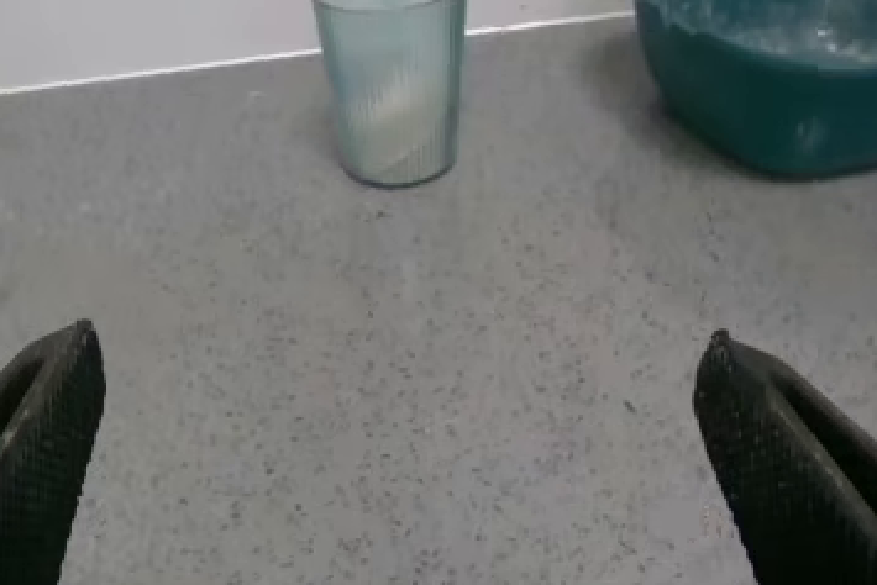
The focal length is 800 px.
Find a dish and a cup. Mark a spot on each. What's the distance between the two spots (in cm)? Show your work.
Dish: pixel (838, 82), depth: about 36.7 cm
Cup: pixel (389, 67), depth: about 42.2 cm
Difference across the image: about 20.7 cm
Depth difference = 42.2 - 36.7 = 5.5 cm
Total distance = sqrt(difference across the image^2 + depth difference^2) = sqrt(20.7^2 + 5.5^2) = 21.4 cm
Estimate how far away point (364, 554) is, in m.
0.30
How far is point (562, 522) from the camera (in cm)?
30.4
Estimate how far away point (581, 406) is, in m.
0.34
